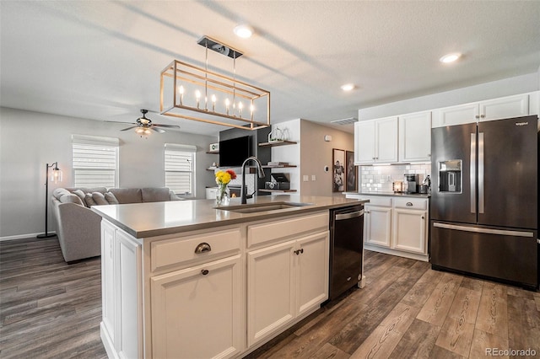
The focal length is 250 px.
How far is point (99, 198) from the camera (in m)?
4.195
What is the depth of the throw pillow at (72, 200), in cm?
352.3
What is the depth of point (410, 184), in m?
3.881
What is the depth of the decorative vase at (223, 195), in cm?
233.8
